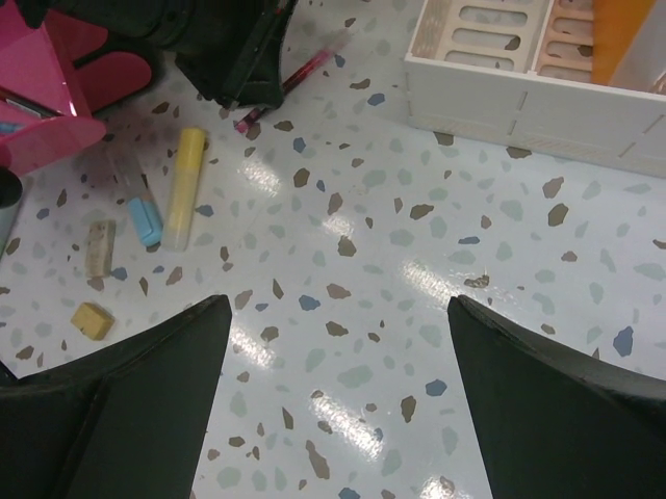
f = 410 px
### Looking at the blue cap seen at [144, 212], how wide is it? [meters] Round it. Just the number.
0.02

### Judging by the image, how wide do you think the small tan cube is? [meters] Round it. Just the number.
0.03

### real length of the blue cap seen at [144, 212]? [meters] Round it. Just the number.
0.05

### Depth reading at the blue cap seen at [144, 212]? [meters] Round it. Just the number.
0.38

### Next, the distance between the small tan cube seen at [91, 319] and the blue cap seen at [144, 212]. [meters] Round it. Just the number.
0.11

